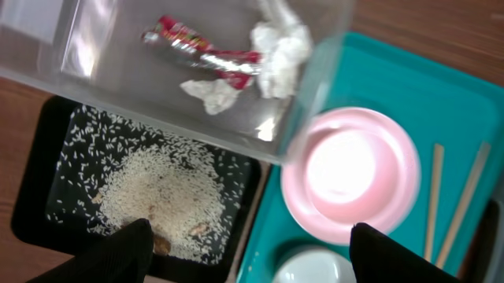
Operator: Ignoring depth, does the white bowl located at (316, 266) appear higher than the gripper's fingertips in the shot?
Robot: no
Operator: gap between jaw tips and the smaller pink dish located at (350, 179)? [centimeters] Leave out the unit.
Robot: 26.8
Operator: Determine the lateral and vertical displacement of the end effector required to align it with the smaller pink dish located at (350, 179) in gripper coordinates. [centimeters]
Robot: 12.7 to the right, 11.6 down
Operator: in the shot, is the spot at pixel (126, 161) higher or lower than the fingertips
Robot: higher
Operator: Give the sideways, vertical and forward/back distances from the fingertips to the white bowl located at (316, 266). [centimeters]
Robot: 9.1 to the right, 24.8 down, 17.9 forward
